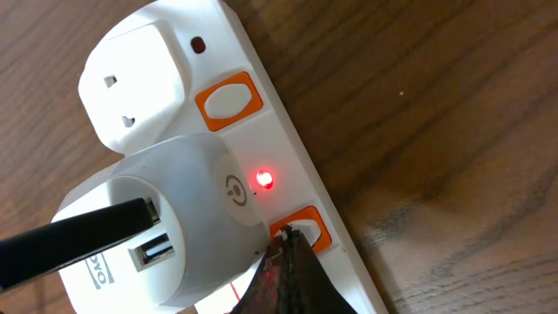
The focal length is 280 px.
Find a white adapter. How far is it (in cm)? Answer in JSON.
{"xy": [161, 270], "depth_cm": 7.7}
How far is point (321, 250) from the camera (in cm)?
10.6
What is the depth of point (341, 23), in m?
0.12
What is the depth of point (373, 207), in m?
0.12
